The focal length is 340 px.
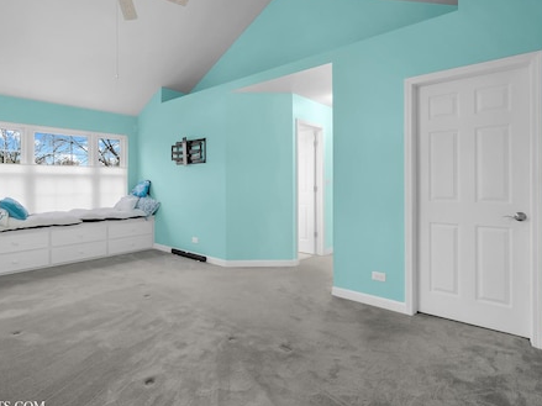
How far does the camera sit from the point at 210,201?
4876 millimetres

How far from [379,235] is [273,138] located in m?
2.05

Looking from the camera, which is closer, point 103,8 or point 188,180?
point 103,8

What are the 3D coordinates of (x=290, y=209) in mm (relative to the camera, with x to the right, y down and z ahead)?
(239, 75, 4680)

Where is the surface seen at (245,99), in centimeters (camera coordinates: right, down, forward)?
(-38, -144, 458)

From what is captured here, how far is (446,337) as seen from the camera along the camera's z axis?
2.71 m

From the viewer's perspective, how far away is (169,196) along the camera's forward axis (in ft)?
18.0

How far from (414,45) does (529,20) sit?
29.2 inches

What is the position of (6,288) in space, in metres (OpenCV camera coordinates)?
(-2.94, 0.95, 3.43)

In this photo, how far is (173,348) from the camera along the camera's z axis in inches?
90.7

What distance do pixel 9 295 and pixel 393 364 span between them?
3588 mm

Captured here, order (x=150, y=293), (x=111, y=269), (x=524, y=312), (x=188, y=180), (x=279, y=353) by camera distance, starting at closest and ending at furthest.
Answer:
1. (x=279, y=353)
2. (x=524, y=312)
3. (x=150, y=293)
4. (x=111, y=269)
5. (x=188, y=180)

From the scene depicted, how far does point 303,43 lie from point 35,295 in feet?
14.2

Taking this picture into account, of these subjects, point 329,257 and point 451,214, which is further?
point 329,257

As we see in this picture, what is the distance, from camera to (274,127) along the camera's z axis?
182 inches

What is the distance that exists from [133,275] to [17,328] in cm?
160

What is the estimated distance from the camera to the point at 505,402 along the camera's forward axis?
195cm

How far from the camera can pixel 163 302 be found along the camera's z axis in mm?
3165

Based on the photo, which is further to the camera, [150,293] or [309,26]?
[309,26]

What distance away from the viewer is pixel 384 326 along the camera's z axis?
285 cm

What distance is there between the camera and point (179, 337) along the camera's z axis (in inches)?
97.4

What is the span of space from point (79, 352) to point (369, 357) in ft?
6.38

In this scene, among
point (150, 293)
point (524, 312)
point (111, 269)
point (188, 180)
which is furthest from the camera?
point (188, 180)
